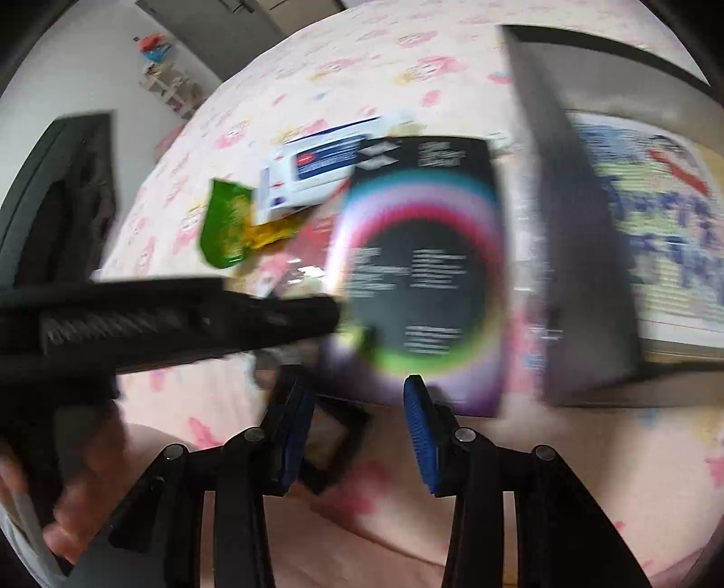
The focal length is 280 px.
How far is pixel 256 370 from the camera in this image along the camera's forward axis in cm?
19.9

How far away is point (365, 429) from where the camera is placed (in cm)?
15.7

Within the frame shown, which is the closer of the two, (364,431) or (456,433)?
(456,433)

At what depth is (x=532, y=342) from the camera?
12.8 centimetres

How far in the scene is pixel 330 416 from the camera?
6.49 inches

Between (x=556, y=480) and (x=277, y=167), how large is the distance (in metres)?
0.273

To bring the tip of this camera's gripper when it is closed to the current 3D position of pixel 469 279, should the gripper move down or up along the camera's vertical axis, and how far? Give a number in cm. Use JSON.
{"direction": "up", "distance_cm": 5.3}

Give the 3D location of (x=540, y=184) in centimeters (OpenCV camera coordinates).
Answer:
(12.1, -8.5, 14.5)

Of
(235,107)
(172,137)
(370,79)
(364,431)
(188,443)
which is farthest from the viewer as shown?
(172,137)

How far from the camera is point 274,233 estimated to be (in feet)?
0.750

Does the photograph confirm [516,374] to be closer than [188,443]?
Yes

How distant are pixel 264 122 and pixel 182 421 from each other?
0.424 m

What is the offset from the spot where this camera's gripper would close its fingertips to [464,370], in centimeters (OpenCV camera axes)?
(4.9, -0.9, -0.4)

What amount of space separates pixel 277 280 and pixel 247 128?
34.6 centimetres

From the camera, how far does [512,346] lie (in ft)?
0.437

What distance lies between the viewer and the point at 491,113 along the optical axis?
0.590 ft

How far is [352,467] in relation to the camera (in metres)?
0.154

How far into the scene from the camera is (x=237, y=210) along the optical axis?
0.250 metres

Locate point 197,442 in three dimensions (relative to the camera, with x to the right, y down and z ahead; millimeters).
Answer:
(-152, 122, 208)

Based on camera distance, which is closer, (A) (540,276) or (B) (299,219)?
(A) (540,276)

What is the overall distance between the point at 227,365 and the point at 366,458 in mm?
137

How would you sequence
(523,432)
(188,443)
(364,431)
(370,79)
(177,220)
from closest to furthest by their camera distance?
(523,432) → (364,431) → (188,443) → (370,79) → (177,220)

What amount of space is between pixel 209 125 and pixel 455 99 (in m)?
0.645

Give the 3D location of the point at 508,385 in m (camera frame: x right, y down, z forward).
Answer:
(0.078, 0.039, 0.128)

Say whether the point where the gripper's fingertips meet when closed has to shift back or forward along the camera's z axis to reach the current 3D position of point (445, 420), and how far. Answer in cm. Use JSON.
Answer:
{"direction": "back", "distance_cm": 4.6}

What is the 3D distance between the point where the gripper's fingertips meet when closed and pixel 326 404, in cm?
4.8

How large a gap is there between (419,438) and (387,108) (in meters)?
0.295
